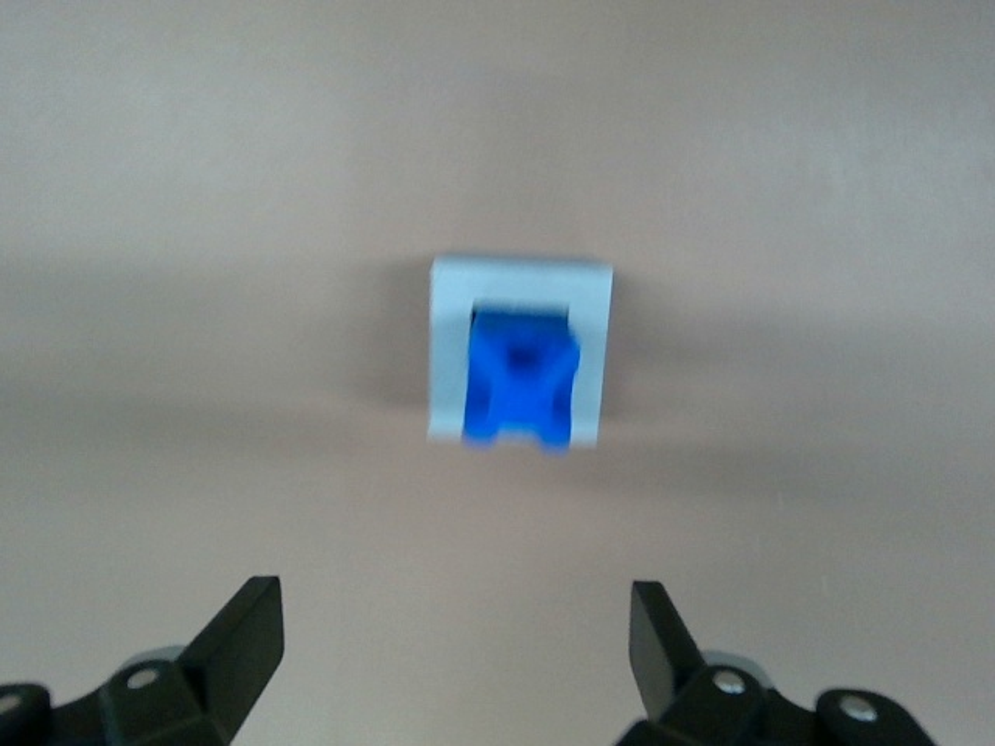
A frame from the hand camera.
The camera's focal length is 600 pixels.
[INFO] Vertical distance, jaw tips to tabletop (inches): 9.8
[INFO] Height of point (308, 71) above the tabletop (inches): 0.0
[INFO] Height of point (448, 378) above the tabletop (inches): 3.1
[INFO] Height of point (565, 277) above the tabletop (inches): 3.2
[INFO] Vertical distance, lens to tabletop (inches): 15.2
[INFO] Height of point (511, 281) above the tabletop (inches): 3.1
